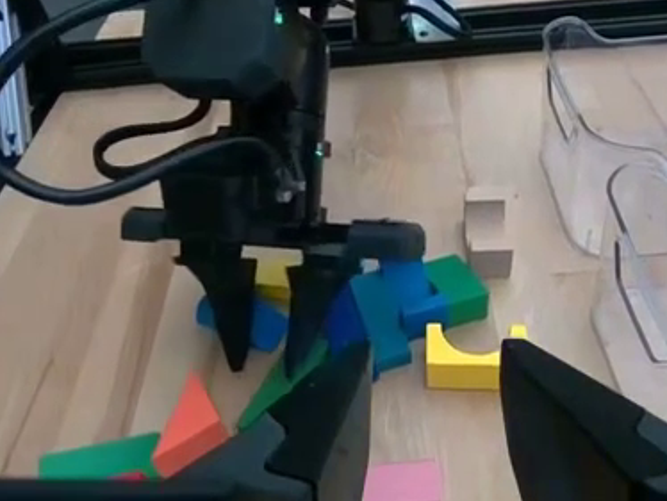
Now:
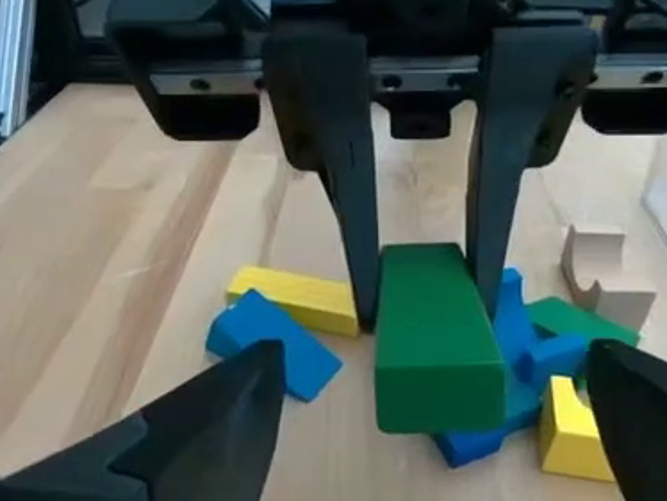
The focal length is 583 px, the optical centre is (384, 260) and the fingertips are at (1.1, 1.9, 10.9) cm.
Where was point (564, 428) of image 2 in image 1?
[432, 360]
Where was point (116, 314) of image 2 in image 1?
[131, 301]
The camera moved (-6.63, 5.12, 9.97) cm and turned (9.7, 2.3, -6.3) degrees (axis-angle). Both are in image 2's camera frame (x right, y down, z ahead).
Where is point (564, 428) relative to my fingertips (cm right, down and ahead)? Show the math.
Match in image 1: (432, 360)
Lens distortion: small
With the camera's turn undone = (432, 360) rotated by (-9.7, -2.3, 6.3) degrees = (393, 469)
Parallax in x = 393 - 564 = -171 px
Pixels from centre = 393 - 384 = 9 px
Depth = (focal length · move right - pixels from centre · move ahead) / parallax = (583 · (-6.63) - 9 · 9.97) / (-171) = (-3865.29 - 89.73) / (-171) = -3955.02 / (-171) = 23.1 cm
Right of the camera = (x - centre x) · depth / focal length = (564 - 384) · 23.1 / 583 = 7.1 cm
Down from the camera = (y - centre y) · depth / focal length = (428 - 260) · 23.1 / 583 = 6.7 cm
From the fingertips = (right, down, depth) - fingertips = (7.1, 6.7, 23.1) - (1.1, 1.9, 10.9) = (6.0, 4.8, 12.2) cm
Between the fingers? no
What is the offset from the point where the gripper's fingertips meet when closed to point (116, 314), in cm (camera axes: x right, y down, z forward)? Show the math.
Match in image 1: (131, 301)
Lens distortion: small
With the camera's turn undone = (131, 301) rotated by (-9.7, -2.3, 6.3) degrees = (88, 373)
Parallax in y = 373 - 314 = 59 px
Pixels from centre = 373 - 260 = 113 px
Depth = (focal length · move down - pixels from centre · move ahead) / parallax = (583 · 5.12 - 113 · 9.97) / 59 = (2984.96 - 1126.61) / 59 = 1858.35 / 59 = 31.5 cm
Right of the camera = (x - centre x) · depth / focal length = (116 - 384) · 31.5 / 583 = -14.5 cm
Down from the camera = (y - centre y) · depth / focal length = (314 - 260) · 31.5 / 583 = 2.9 cm
From the fingertips = (right, down, depth) - fingertips = (-14.5, 2.9, 31.5) - (1.1, 1.9, 10.9) = (-15.6, 1.0, 20.6) cm
Between the fingers? no
